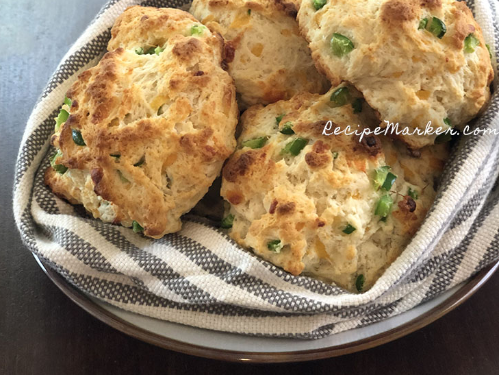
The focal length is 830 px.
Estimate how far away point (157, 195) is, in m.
0.34
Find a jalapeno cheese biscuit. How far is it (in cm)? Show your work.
Pixel: (146, 124)
Edges: (107, 221), (189, 15)
Size in pixels = sqrt((189 - 107)^2 + (221 - 15)^2) = 222 px
Real size: about 9.3 cm
Distance from the camera = focal length * real size / size in pixels = 830 * 9.3 / 222 = 34.8 cm
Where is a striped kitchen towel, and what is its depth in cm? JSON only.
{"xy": [255, 286], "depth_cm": 33.2}
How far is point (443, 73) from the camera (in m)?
0.34
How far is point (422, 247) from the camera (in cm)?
33.1
